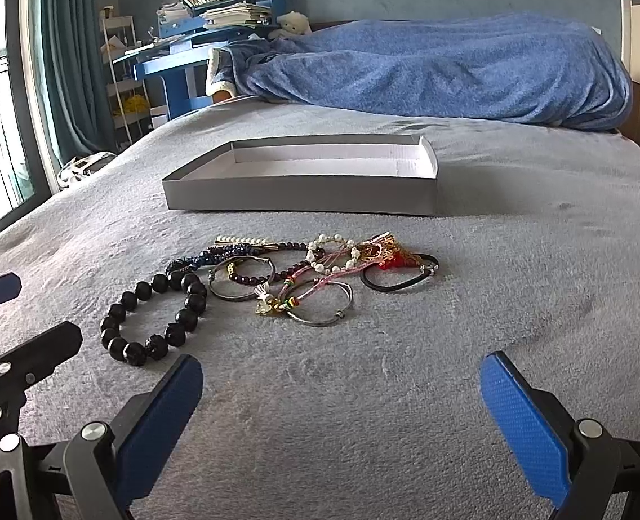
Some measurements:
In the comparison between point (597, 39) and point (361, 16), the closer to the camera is point (597, 39).
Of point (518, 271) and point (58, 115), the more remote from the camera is point (58, 115).
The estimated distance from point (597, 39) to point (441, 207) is 102 cm.
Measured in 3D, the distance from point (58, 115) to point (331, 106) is 164 cm.
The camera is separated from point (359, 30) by 110 cm.
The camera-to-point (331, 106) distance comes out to 100 cm.
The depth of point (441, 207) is 33 cm.
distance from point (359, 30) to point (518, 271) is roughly 124 cm
